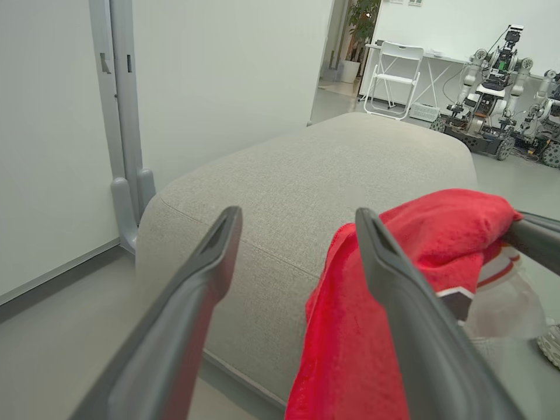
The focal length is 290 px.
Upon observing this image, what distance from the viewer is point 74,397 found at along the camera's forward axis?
44.7 cm

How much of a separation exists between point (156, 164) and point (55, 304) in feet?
1.171

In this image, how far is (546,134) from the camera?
2.200 meters

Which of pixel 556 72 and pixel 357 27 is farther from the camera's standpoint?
pixel 357 27

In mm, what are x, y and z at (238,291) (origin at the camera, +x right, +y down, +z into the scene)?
(-51, 102, 362)

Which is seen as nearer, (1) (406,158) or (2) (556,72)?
(1) (406,158)

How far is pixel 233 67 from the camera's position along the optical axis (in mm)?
780

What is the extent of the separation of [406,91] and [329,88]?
4.649 feet

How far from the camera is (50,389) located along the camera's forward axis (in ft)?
1.478

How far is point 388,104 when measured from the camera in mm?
3112

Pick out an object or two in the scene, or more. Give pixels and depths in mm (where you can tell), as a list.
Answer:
- hanging jersey (360, 327)
- white chair (395, 75): 2886 mm

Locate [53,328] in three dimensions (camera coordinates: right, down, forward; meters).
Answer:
(-0.421, 0.221, 0.534)

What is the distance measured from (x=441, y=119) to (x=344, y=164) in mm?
2087

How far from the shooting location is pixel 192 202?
0.426 m

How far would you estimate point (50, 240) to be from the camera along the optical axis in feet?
1.812

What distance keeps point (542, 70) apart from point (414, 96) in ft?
3.480

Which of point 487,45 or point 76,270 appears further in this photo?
point 487,45

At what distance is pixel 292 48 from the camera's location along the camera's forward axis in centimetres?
98.3
